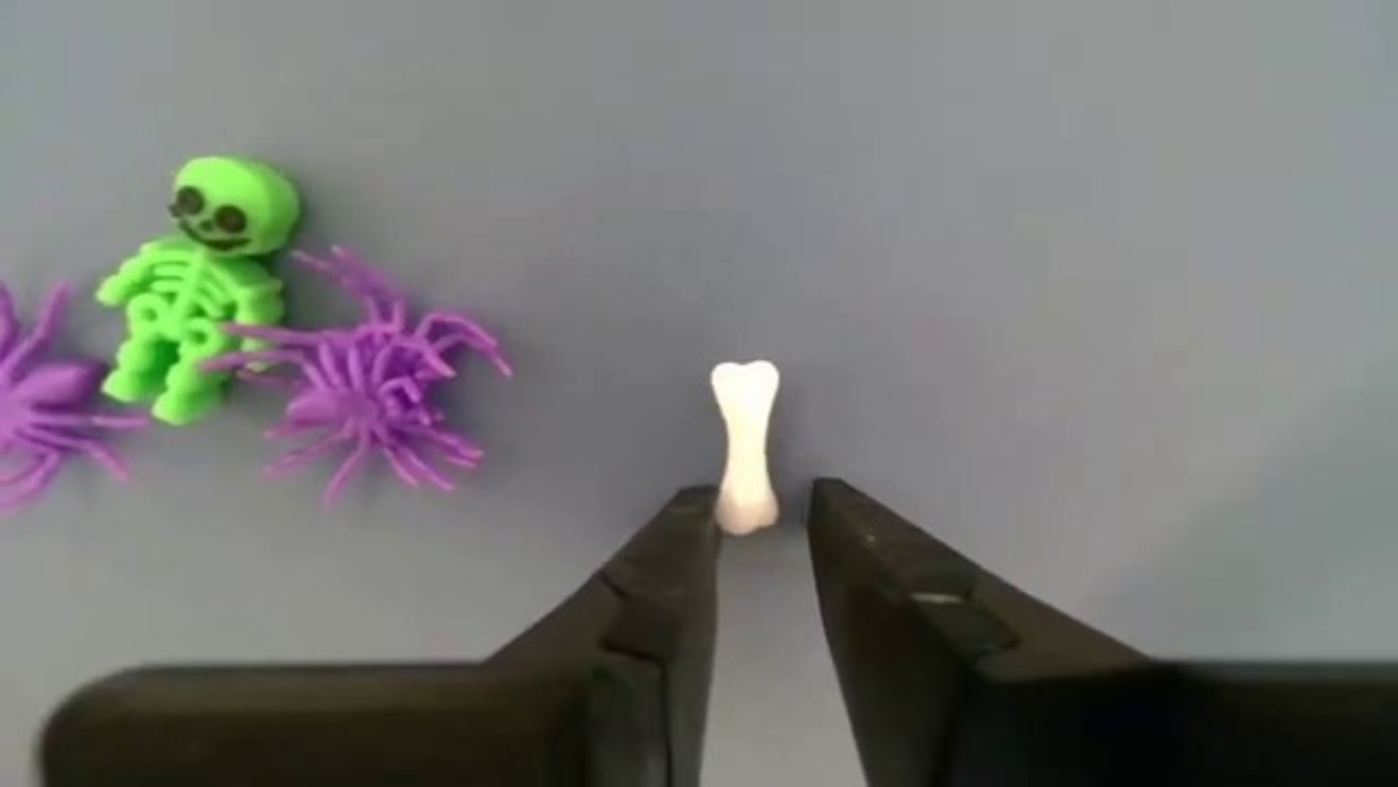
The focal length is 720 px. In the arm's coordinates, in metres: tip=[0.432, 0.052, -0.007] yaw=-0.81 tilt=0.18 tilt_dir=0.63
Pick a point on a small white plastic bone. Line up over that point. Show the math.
Small white plastic bone: at (745, 444)
Spot straight below the gripper: (770, 514)
Error right in the picture ≈ -0.005 m
Error up in the picture ≈ 0.013 m
Picture right, in the arm's axes = (cos(yaw), sin(yaw)) = (cos(-0.81), sin(-0.81)) = (0.689, -0.724)
Picture up, in the arm's axes = (-sin(yaw), cos(yaw)) = (0.724, 0.689)
Move = error right * picture right + error up * picture up = -0.005 * (0.689, -0.724) + 0.013 * (0.724, 0.689) = (0.006, 0.013) m
Target = tip + move = (0.432, 0.052) + (0.006, 0.013) = (0.438, 0.065) m
Distance to move = sqrt(0.006^2 + 0.013^2) = 0.014 m
Lined up to begin with (within 0.02 m)? 0.014 < 0.02, so yes
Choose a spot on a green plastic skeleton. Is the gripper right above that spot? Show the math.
Green plastic skeleton: at (193, 285)
Spot straight below the gripper: (770, 514)
Error right in the picture ≈ -0.072 m
Error up in the picture ≈ 0.035 m
Picture right, in the arm's axes = (cos(yaw), sin(yaw)) = (cos(-0.81), sin(-0.81)) = (0.689, -0.724)
Picture up, in the arm's axes = (-sin(yaw), cos(yaw)) = (0.724, 0.689)
Move = error right * picture right + error up * picture up = -0.072 * (0.689, -0.724) + 0.035 * (0.724, 0.689) = (-0.024, 0.076) m
Target = tip + move = (0.432, 0.052) + (-0.024, 0.076) = (0.408, 0.128) m
Distance to move = sqrt((-0.024)^2 + 0.076^2) = 0.080 m
Lined up (within 0.02 m)? 0.080 >= 0.02, so no
